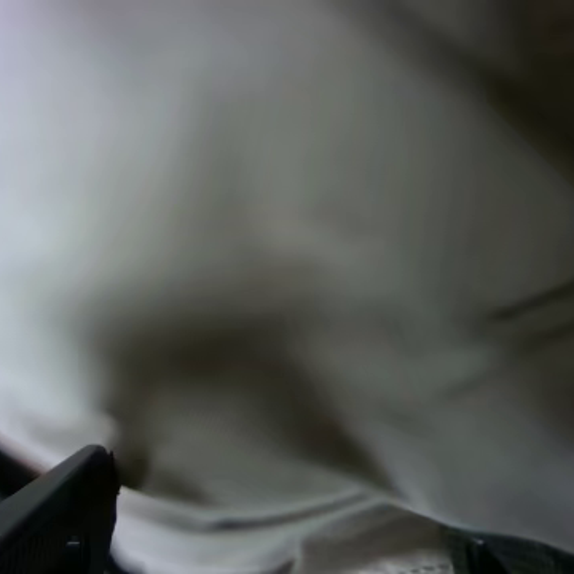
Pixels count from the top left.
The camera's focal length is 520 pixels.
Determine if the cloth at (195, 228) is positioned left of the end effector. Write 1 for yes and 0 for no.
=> 1
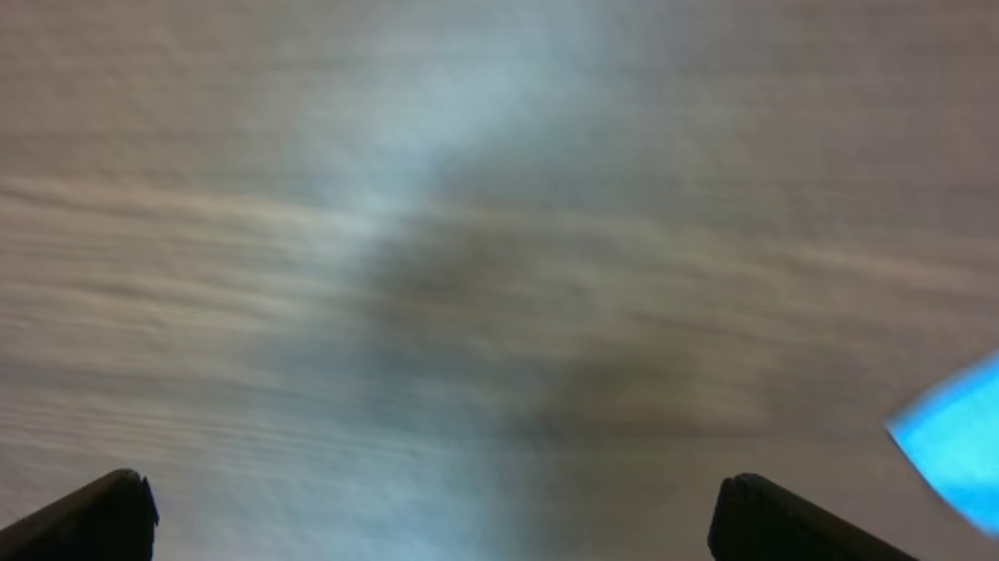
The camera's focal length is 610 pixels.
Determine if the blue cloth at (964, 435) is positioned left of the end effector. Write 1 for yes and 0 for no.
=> 0
